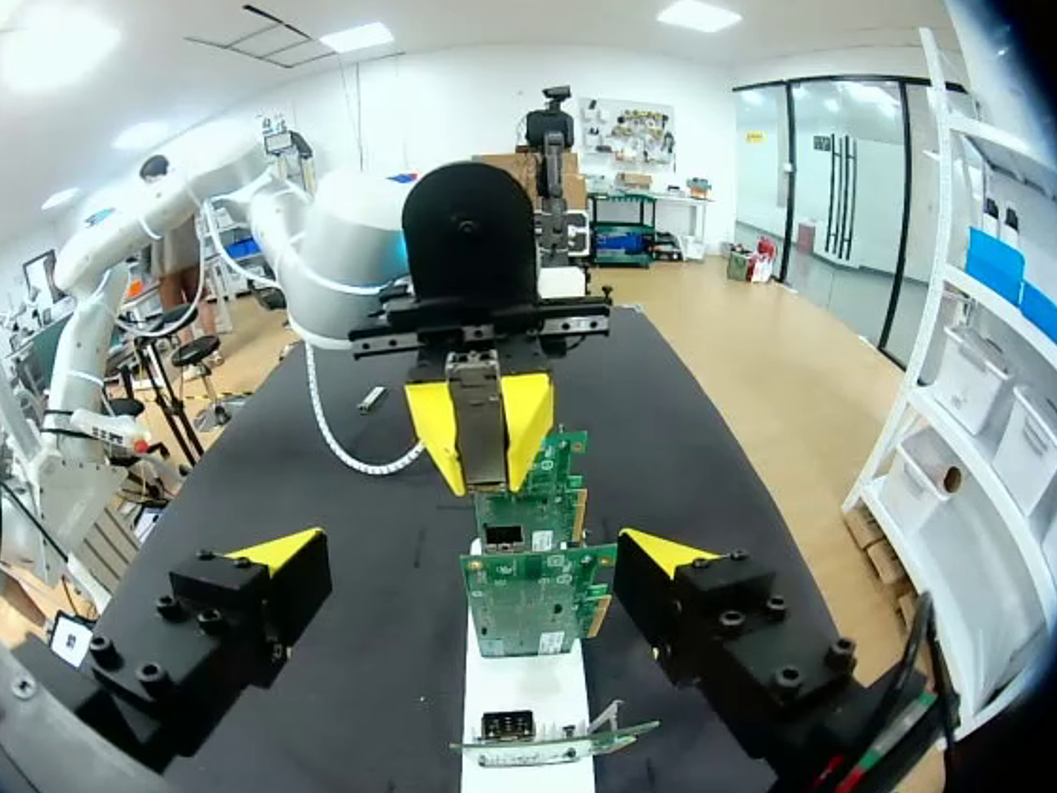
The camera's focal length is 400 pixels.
the half-hidden silver optical module breadth: 16 mm
depth to the half-hidden silver optical module: 123 mm
